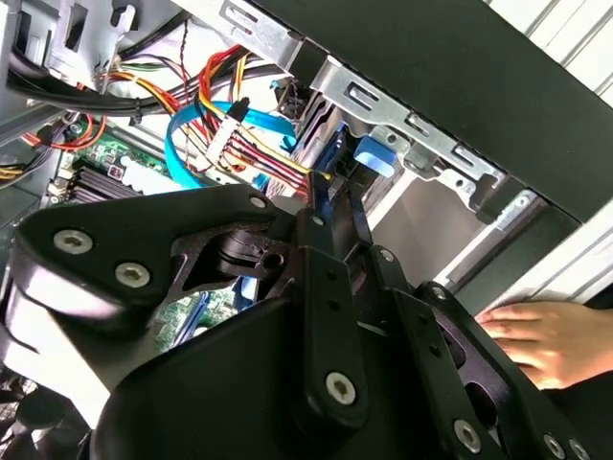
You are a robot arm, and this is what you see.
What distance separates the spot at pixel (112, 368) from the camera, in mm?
Depth: 65 mm.
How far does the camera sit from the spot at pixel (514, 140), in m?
About 0.13 m.
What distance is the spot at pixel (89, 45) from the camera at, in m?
Maybe 0.22 m.
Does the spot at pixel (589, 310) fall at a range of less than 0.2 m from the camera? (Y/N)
N
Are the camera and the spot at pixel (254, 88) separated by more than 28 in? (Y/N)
N
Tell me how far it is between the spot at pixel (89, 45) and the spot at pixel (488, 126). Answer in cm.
Best guess: 22 cm.
